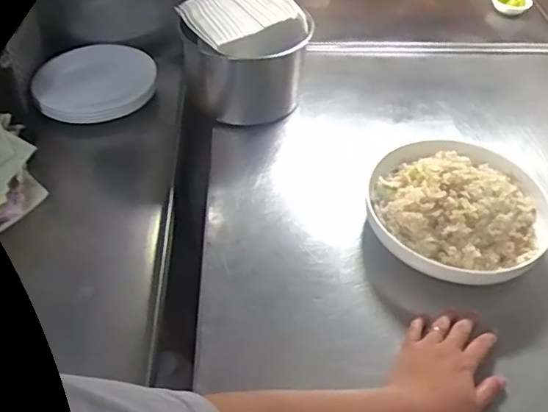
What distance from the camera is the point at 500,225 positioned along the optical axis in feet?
2.138

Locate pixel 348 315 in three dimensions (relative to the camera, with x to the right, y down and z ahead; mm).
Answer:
(83, 121, 632)

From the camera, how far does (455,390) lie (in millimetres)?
533

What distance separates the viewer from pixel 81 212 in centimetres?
78.4

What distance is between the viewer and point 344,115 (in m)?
0.897

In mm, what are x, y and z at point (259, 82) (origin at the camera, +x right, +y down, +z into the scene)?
(-21, -176, 813)

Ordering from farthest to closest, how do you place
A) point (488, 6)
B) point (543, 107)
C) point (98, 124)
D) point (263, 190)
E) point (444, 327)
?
point (488, 6)
point (543, 107)
point (98, 124)
point (263, 190)
point (444, 327)

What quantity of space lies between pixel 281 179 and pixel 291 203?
2.47 inches

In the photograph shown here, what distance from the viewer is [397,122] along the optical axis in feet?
2.910

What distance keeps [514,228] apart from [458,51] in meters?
0.497

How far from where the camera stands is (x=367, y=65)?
97.8cm

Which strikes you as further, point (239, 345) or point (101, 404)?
point (239, 345)

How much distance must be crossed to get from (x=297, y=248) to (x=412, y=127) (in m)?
0.329

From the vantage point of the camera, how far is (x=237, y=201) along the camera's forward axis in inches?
29.90

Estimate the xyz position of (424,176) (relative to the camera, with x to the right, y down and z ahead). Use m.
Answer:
(0.185, -0.037, 0.701)

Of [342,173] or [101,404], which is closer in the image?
[101,404]

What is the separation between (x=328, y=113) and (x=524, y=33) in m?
0.531

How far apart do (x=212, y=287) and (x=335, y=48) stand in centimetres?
55.0

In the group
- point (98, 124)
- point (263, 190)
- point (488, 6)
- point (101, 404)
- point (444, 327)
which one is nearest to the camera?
point (101, 404)

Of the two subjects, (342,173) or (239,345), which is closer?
(239,345)

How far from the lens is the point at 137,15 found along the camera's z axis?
3.249 feet

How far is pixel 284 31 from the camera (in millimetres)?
801

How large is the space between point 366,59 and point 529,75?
12.05 inches
